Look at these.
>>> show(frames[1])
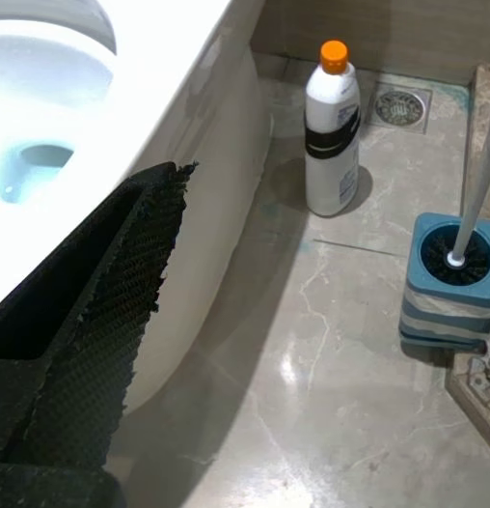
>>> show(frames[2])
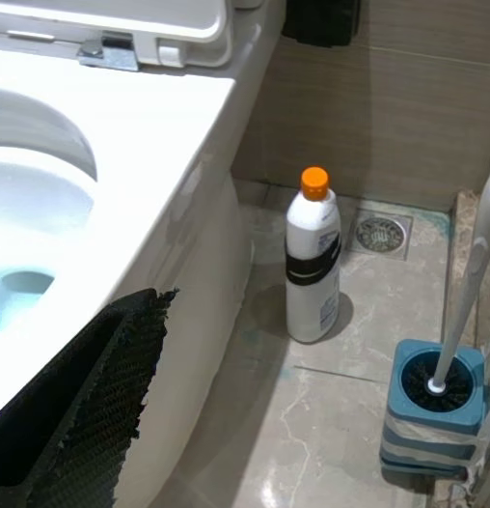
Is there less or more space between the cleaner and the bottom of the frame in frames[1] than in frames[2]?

more

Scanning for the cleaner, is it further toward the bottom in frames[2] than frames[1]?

yes

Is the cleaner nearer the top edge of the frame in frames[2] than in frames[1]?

no

